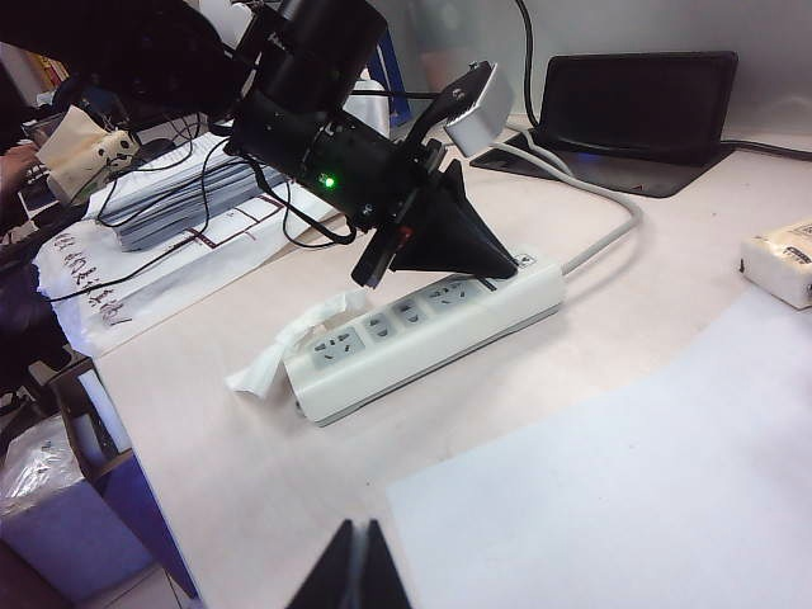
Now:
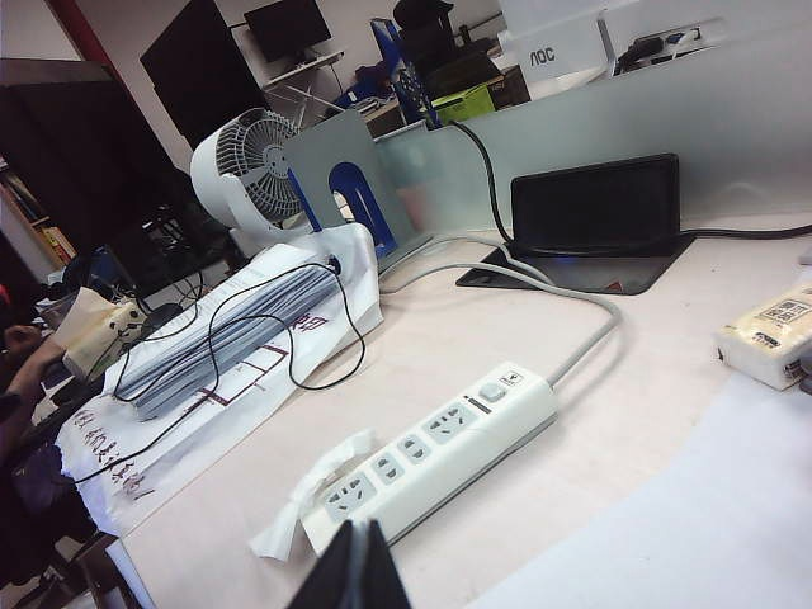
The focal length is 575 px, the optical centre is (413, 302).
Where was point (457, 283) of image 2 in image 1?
[471, 163]
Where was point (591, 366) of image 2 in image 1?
[603, 261]
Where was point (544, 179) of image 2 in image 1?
[587, 62]
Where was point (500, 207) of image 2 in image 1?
[533, 87]
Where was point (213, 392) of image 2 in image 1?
[201, 234]
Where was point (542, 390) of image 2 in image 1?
[552, 276]
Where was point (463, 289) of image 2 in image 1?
[477, 171]
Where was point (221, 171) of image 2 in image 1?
[232, 2]
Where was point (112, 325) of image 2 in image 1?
[101, 152]
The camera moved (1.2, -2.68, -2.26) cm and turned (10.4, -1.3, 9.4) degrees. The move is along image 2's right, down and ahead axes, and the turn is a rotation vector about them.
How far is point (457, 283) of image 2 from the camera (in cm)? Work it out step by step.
Same point in image 1: (471, 163)
Lens distortion: small
Without the rotation = (471, 163) rotated by (-10.4, 1.3, -9.4) degrees = (468, 261)
Disparity in y = 261 - 283 = -22 px
Pixels from centre = 261 - 302 = -41 px
Depth = (focal length · move down - pixels from centre · move ahead) / disparity = (575 · (-2.68) - (-41) · (-2.26)) / (-22) = (-1541 - 92.66) / (-22) = -1633.66 / (-22) = 74.3 cm
